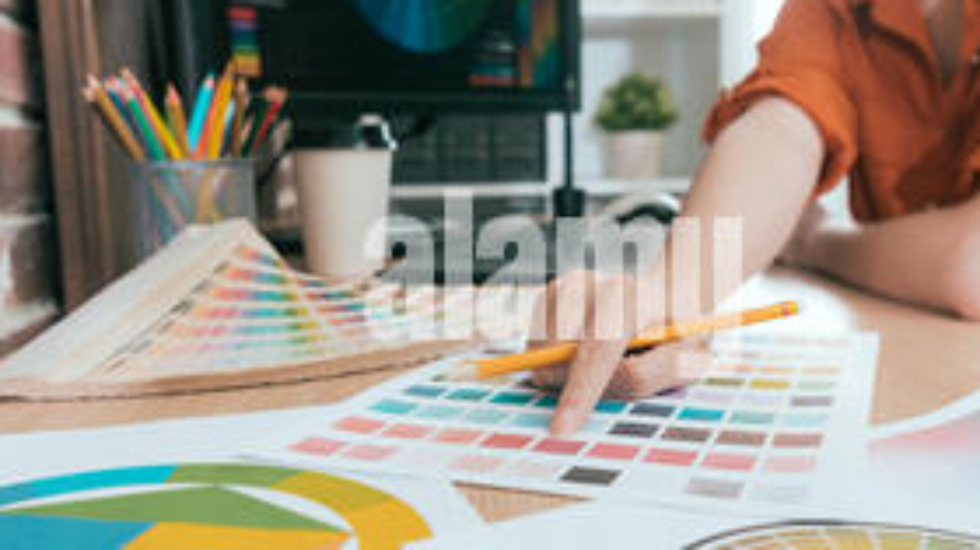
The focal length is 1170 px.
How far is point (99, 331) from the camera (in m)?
0.65
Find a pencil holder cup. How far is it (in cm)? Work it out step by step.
Position in the image: (190, 197)
Endpoints: (134, 215), (253, 176)
Apparent size = sqrt((253 - 134)^2 + (215 - 176)^2) = 125 px
Actual size ≈ 9.1 cm
Distance from the camera = focal length * actual size / apparent size = 1170 * 9.1 / 125 = 85.2 cm
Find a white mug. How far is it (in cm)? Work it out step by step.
Position in the image: (344, 197)
Endpoints: (341, 278), (348, 127)
Apparent size = sqrt((348 - 341)^2 + (278 - 127)^2) = 151 px
Actual size ≈ 12.7 cm
Distance from the camera = focal length * actual size / apparent size = 1170 * 12.7 / 151 = 98.4 cm
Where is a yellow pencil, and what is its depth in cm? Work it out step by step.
Position in the image: (635, 345)
Endpoints: (470, 373), (796, 310)
Apparent size = sqrt((796 - 470)^2 + (373 - 310)^2) = 332 px
Actual size ≈ 15.5 cm
Distance from the camera = focal length * actual size / apparent size = 1170 * 15.5 / 332 = 54.6 cm
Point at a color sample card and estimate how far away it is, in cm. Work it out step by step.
Position in the image: (628, 446)
Endpoints: (264, 446), (866, 418)
Apparent size = sqrt((866 - 264)^2 + (446 - 418)^2) = 603 px
Actual size ≈ 26.9 cm
Distance from the camera = focal length * actual size / apparent size = 1170 * 26.9 / 603 = 52.2 cm
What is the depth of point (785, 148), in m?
0.98
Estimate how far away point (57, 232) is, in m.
0.90
